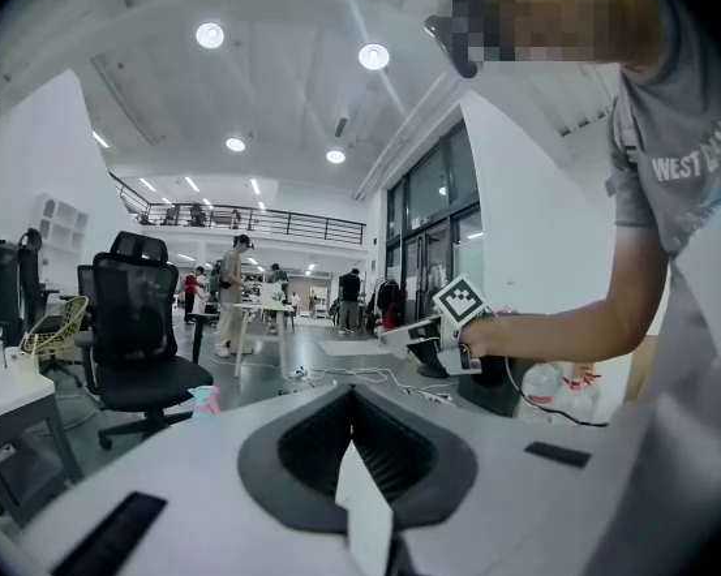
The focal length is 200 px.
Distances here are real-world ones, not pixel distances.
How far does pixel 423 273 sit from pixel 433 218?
1170 millimetres

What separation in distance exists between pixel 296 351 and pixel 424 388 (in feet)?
6.555

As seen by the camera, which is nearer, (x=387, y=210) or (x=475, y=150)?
(x=475, y=150)

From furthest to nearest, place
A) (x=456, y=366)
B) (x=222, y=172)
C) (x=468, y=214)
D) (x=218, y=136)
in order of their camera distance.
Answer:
1. (x=222, y=172)
2. (x=218, y=136)
3. (x=468, y=214)
4. (x=456, y=366)

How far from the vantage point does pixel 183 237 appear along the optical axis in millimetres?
4580

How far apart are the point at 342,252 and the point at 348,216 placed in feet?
4.254

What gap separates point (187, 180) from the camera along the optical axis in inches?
219.31

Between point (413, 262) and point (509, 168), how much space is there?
9.271 feet

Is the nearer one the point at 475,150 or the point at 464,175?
the point at 475,150

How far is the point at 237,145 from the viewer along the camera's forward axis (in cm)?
410.4

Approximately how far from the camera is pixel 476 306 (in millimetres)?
287

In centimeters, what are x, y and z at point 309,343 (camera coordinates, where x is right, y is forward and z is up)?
(-94.8, 352.6, -104.4)

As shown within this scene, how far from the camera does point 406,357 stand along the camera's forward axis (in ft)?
9.795

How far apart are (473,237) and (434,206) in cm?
136.2

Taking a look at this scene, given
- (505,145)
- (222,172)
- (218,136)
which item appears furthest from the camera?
(222,172)

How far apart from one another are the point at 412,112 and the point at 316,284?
5.440m

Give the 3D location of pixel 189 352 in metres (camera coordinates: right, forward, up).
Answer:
(-2.326, 2.072, -0.887)

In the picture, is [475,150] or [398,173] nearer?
[475,150]

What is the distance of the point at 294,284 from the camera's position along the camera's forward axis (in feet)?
20.634

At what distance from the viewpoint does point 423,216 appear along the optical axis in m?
4.426

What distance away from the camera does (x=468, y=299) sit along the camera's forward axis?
0.293m

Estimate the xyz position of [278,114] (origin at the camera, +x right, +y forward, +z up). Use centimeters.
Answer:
(-209.2, 392.7, 462.0)

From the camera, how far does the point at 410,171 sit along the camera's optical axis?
16.148 feet
